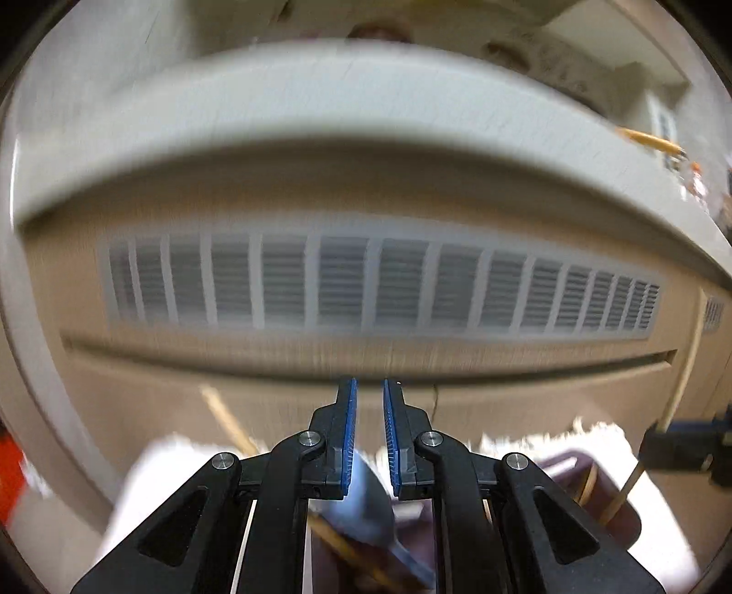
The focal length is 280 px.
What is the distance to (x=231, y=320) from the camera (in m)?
0.185

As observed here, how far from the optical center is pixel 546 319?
195mm

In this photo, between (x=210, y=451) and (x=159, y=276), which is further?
(x=210, y=451)

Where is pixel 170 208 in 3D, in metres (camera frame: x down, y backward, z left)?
(-0.070, -0.152, 0.137)

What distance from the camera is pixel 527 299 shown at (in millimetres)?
188

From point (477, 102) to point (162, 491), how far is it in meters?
0.388

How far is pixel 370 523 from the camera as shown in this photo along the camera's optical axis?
101mm

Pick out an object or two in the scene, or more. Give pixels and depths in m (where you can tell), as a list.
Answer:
- blue spoon (366,503)
- long white vent grille (380,283): 0.179 m
- pale ledge (320,119): 0.120 m

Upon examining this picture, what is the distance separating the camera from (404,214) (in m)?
0.164

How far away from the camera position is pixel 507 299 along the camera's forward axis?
18.7 centimetres

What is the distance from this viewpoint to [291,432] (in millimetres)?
231

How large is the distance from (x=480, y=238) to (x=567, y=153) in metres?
0.089

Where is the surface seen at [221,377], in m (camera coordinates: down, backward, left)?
(0.059, -0.214, 0.125)

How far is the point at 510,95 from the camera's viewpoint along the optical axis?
11.3 cm

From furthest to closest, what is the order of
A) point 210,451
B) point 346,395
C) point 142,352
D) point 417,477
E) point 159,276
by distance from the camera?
point 210,451 > point 142,352 > point 159,276 > point 346,395 > point 417,477

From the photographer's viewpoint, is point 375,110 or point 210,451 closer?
point 375,110

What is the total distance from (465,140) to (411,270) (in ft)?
0.288

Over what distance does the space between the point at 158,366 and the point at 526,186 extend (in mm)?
339
